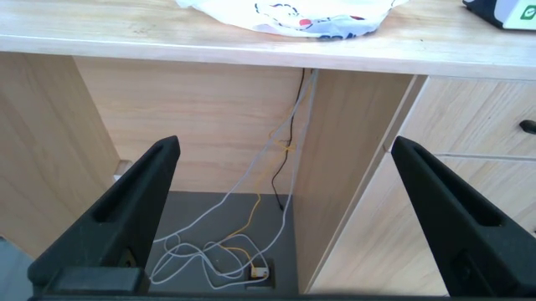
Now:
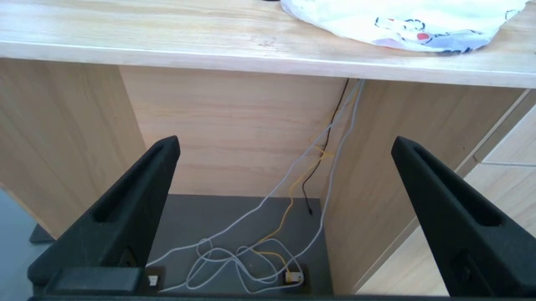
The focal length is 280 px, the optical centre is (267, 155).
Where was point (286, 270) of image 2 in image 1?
[251, 265]
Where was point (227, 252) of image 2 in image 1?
[194, 247]
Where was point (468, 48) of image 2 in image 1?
[350, 34]
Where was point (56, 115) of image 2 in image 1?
out of view
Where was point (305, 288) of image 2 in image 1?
[270, 284]
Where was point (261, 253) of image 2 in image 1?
[228, 249]
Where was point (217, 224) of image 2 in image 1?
[186, 220]
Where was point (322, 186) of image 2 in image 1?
[292, 181]
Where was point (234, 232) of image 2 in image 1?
[202, 227]
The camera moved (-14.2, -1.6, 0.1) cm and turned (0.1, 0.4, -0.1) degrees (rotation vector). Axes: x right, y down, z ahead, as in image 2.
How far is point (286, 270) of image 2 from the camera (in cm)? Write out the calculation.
Same point in image 1: (251, 265)
Lens distortion: small
Without the rotation = (251, 265) rotated by (-0.1, -0.4, 0.1) degrees = (249, 266)
Parallax in x = 249 - 286 = -37 px
Pixels from centre = 249 - 267 = -18 px
Depth = (focal length × move right - pixels from centre × move ahead) / parallax = (280 × (-14.2) - (-18) × 0.1) / (-37) = (-3976 - (-1.8)) / (-37) = -3974.2 / (-37) = 107.4 cm
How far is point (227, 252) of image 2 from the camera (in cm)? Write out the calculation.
Same point in image 1: (194, 247)
Lens distortion: small
Without the rotation = (194, 247) rotated by (-0.1, -0.4, 0.1) degrees = (192, 248)
Parallax in x = 192 - 227 = -35 px
Pixels from centre = 192 - 267 = -75 px
Depth = (focal length × move right - pixels from centre × move ahead) / parallax = (280 × (-14.2) - (-75) × 0.1) / (-35) = (-3976 - (-7.5)) / (-35) = -3968.5 / (-35) = 113.4 cm
